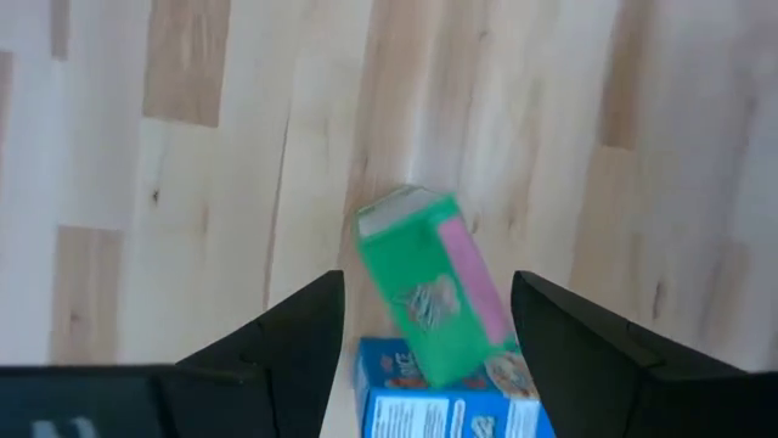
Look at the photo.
How far does the arm still need to advance before the fingertips are even with the blue box @ (484,406)? In cm, please.
7.5

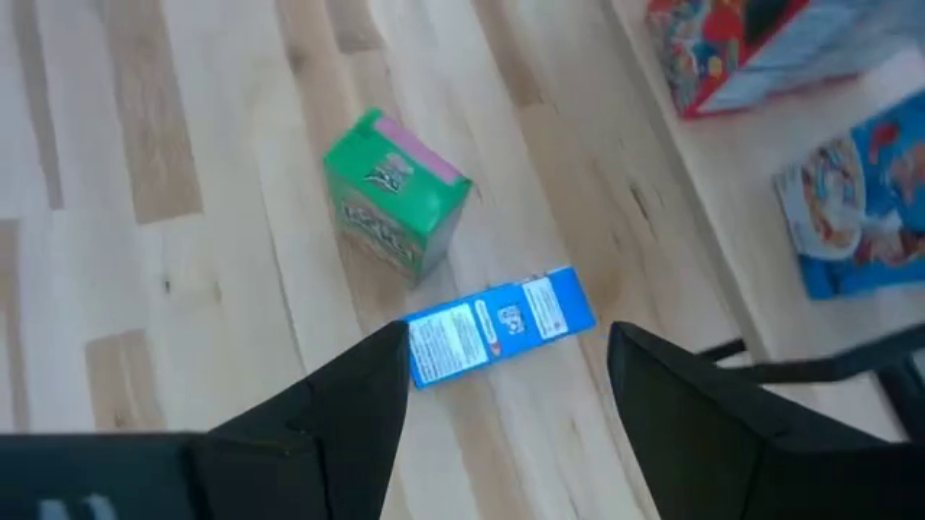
How far does the arm still need to advance before the fingertips are even with the blue cereal box @ (853,189)? In cm, please.
11.4

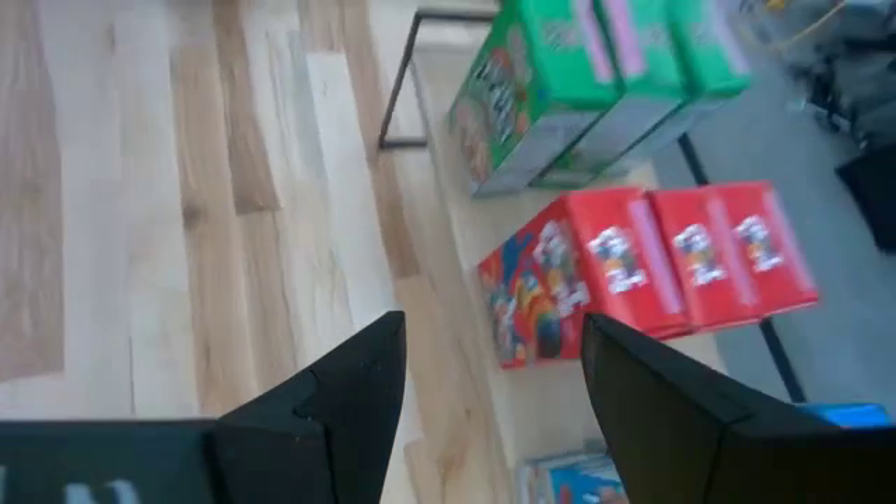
How far does the arm still need to advance before the fingertips are even with the green box @ (641,77)? In cm, please.
16.2

